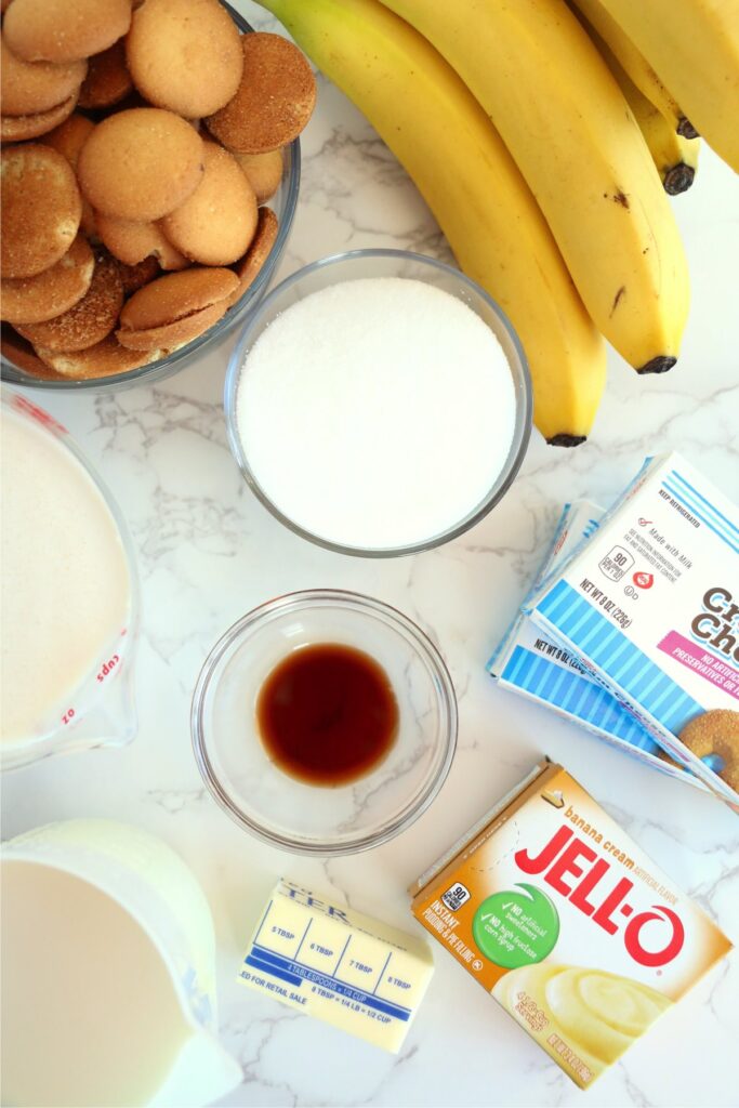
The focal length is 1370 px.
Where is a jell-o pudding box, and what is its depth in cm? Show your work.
Pixel: (566, 923)
Edges: (475, 826), (655, 1018)
Apparent span = sqrt((655 - 475)^2 + (1018 - 826)^2) = 263 px
True span: about 8.5 cm
Depth = focal length * true span / apparent span = 1370 * 8.5 / 263 = 44.3 cm
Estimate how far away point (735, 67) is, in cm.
36.5
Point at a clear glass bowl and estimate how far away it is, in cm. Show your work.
Pixel: (385, 269)
Edges: (281, 282), (512, 479)
Apparent span = sqrt((512 - 281)^2 + (479 - 282)^2) = 304 px
True span: about 9.6 cm
Depth = focal length * true span / apparent span = 1370 * 9.6 / 304 = 43.3 cm
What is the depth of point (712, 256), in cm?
46.8
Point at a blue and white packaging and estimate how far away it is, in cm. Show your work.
Pixel: (561, 665)
Edges: (565, 504), (636, 756)
Apparent span = sqrt((636 - 565)^2 + (756 - 504)^2) = 262 px
True span: about 8.5 cm
Depth = focal length * true span / apparent span = 1370 * 8.5 / 262 = 44.4 cm
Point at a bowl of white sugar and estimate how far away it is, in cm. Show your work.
Pixel: (378, 403)
Edges: (291, 276), (464, 531)
Apparent span = sqrt((464 - 291)^2 + (531 - 276)^2) = 308 px
True span: about 9.4 cm
Depth = focal length * true span / apparent span = 1370 * 9.4 / 308 = 41.8 cm
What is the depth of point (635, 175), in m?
0.41
